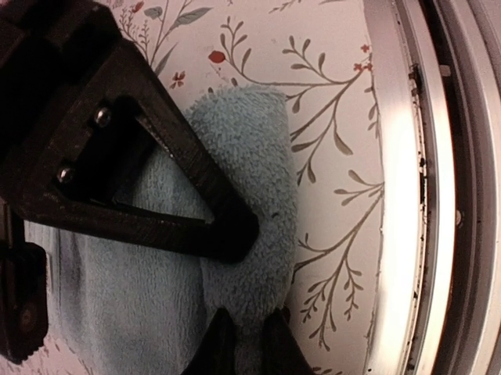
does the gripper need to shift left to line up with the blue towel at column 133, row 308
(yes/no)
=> yes
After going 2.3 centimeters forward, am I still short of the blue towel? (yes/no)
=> no
